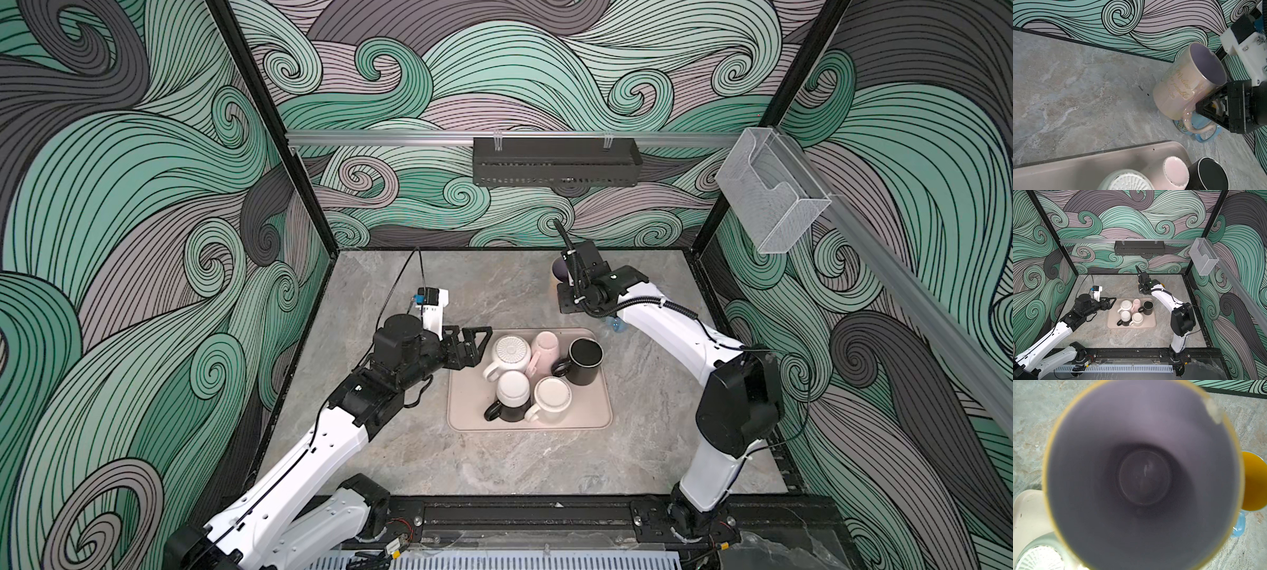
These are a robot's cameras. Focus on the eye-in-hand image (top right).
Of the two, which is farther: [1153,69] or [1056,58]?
[1153,69]

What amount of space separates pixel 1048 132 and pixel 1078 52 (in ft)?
0.79

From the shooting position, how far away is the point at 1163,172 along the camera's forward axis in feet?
0.94

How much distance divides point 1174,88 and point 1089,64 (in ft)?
0.91

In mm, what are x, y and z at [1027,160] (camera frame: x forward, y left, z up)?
(320, 176, -99)

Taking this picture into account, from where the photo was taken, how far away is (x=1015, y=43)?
0.47m

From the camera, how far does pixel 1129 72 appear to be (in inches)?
23.20

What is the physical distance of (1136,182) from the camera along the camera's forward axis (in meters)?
0.27

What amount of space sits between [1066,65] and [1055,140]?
191 mm

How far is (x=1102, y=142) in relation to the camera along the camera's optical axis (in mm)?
399

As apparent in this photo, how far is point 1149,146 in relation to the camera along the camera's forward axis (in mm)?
428

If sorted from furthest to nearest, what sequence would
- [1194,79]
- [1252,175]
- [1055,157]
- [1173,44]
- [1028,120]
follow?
[1173,44] > [1252,175] > [1028,120] > [1055,157] > [1194,79]

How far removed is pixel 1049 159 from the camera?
334mm

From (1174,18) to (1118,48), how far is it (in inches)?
8.09

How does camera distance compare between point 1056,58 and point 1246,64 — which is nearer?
point 1246,64

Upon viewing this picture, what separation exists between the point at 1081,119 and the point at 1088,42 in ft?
0.89

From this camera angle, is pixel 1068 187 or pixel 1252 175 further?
pixel 1252 175

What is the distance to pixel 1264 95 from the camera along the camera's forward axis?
0.753ft

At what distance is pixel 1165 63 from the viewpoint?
73.0 centimetres

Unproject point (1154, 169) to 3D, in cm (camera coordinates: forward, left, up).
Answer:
(30.2, -2.4, -11.5)

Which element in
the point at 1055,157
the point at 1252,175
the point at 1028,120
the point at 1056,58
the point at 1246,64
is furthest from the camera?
the point at 1252,175

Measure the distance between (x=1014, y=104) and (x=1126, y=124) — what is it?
21.1 centimetres

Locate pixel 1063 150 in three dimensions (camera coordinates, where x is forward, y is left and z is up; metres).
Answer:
(0.354, 0.134, -0.095)
